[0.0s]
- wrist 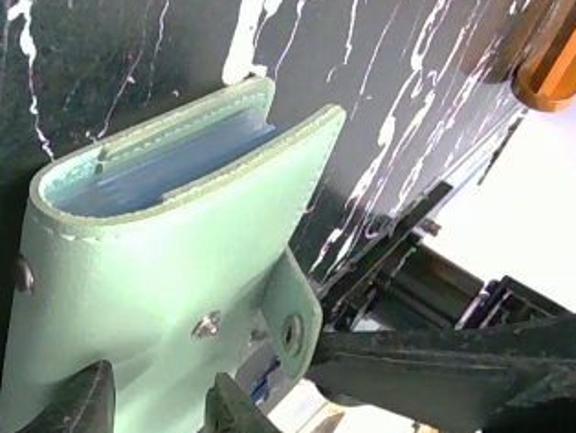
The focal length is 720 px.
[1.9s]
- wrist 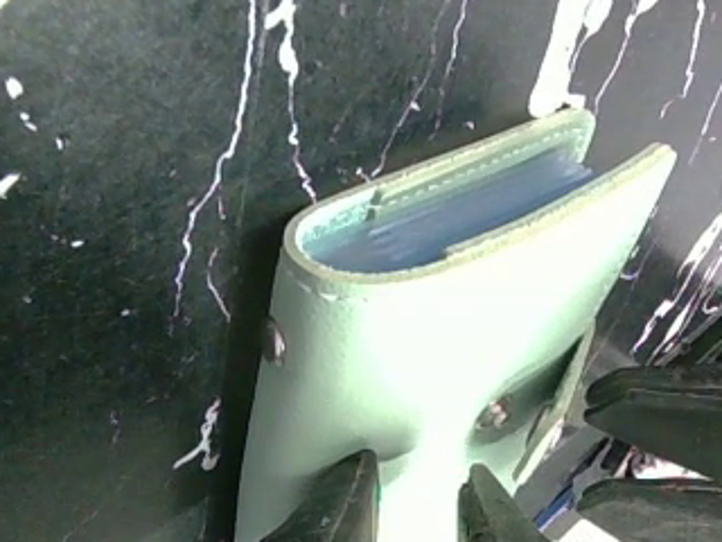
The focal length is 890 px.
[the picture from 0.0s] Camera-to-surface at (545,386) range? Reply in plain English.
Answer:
It's roughly 17.5 cm from the lens.
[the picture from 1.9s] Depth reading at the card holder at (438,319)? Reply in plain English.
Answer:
About 12.2 cm.
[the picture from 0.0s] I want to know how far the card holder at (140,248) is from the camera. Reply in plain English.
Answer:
Somewhere near 11.4 cm.
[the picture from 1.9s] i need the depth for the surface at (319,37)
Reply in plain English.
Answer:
Depth: 10.0 cm.
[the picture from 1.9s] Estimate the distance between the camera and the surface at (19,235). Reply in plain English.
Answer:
I'd estimate 8.5 cm.
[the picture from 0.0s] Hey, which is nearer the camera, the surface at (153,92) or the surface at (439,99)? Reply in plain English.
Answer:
The surface at (153,92) is nearer the lens.
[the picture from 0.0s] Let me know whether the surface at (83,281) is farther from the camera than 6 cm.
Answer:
Yes.
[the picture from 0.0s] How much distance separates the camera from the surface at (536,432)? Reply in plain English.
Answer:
Its depth is about 20.8 cm.
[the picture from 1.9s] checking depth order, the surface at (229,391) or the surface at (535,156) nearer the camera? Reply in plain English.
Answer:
The surface at (229,391) is in front.
